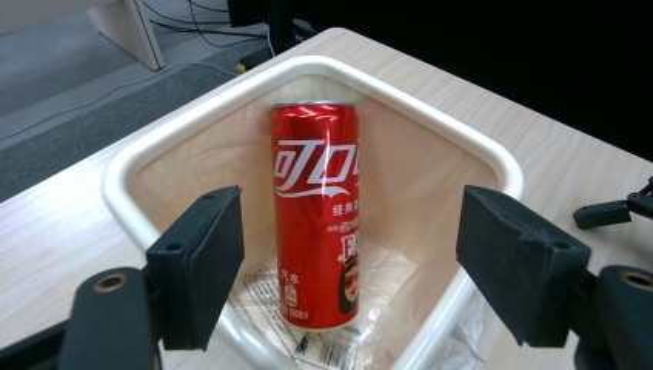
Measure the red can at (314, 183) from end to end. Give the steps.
Actual size ≈ 13.8 cm
Edge pixels: (314, 100), (314, 329)
Size in the image = 329 − 100 = 229 px
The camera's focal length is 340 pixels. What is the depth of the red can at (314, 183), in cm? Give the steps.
Distance = focal length × actual size ÷ size in the image = 340 × 13.8 ÷ 229 = 20.5 cm
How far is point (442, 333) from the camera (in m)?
0.12
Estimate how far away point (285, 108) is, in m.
0.20
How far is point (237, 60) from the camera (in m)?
1.60
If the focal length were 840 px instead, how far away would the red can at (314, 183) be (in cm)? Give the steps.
Distance = focal length × actual size ÷ size in the image = 840 × 13.8 ÷ 229 = 50.6 cm
